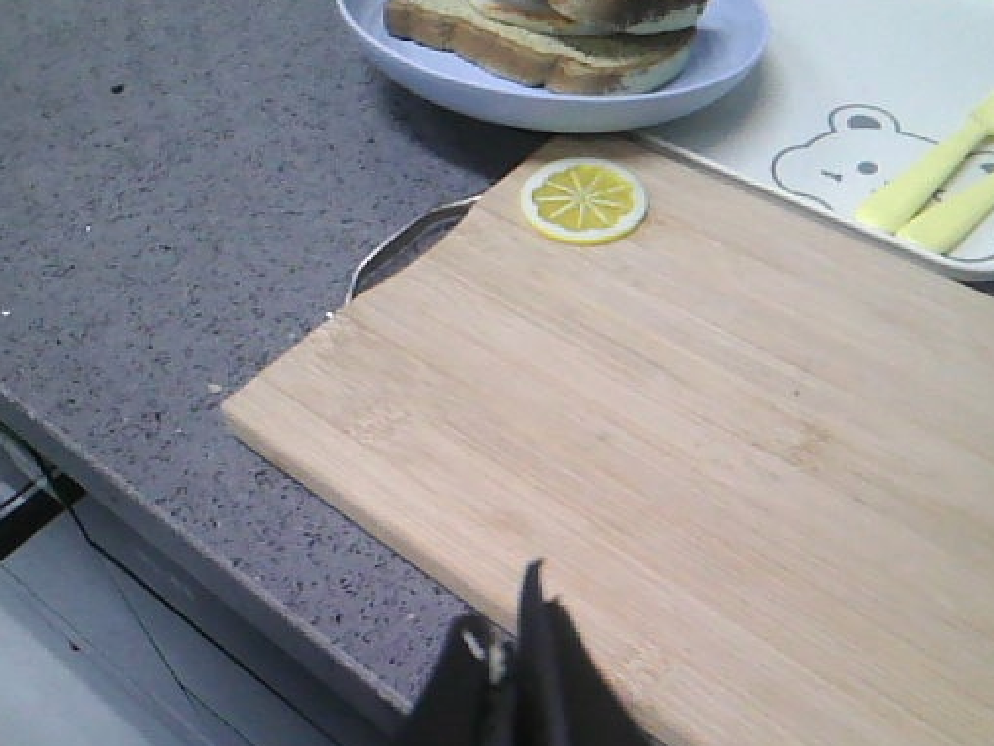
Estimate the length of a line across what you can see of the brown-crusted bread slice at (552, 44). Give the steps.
Physical size ≈ 15.7 cm
Edges: (385, 7), (678, 72)
Size in pixels = √((678 - 385)² + (72 - 7)²) = 300 px
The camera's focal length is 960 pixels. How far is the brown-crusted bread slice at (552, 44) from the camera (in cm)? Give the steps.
Distance = focal length · physical size / size in pixels = 960 · 15.7 / 300 = 50.2 cm
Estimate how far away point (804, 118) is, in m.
0.508
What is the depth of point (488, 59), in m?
0.487
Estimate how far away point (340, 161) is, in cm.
49.1
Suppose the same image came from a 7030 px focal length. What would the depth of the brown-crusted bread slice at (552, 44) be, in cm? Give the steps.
Distance = focal length · physical size / size in pixels = 7030 · 15.7 / 300 = 367.9 cm
